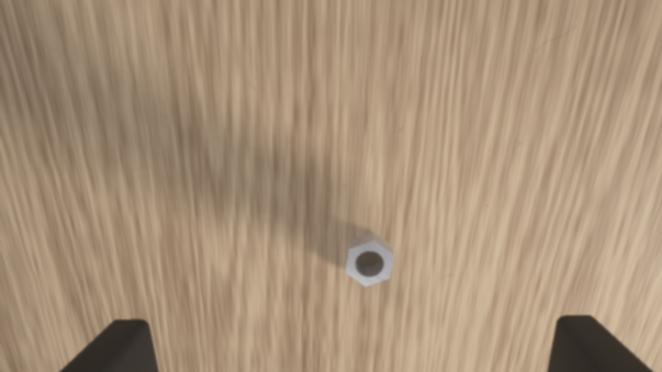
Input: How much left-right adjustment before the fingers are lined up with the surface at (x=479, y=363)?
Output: Right 4.2cm.
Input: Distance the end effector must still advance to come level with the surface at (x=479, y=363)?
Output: 3.6cm.
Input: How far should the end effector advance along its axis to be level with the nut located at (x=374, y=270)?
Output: 3.2cm.
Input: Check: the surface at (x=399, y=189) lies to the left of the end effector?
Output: No.
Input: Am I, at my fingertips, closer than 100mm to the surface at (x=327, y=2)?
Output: Yes.
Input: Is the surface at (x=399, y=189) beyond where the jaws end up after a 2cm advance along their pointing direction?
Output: Yes.
